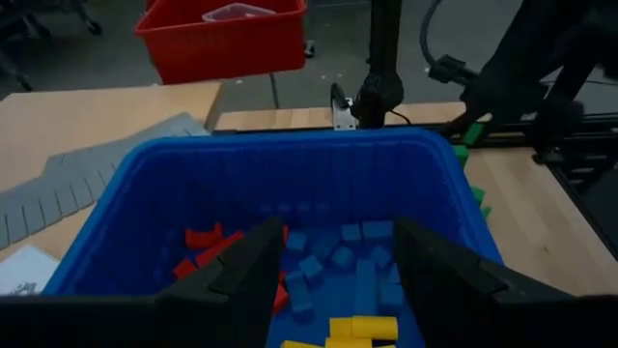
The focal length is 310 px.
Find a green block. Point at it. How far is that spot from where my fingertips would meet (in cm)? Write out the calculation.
Where the fingertips would meet: at (340, 231), depth: about 11.0 cm
Green block: at (475, 130), depth: about 46.3 cm
Ahead = object depth - fingertip depth = 46.3 - 11.0 = 35.3 cm
Right of the fingertips: about 23.5 cm
Down from the fingertips: about -8.7 cm
Straight-line distance = sqrt(ahead^2 + right^2 + down^2) = sqrt(35.3^2 + 23.5^2 + (-8.7)^2) = 43.3 cm
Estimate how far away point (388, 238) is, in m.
0.51
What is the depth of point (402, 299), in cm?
43.8
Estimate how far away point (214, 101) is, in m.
0.94
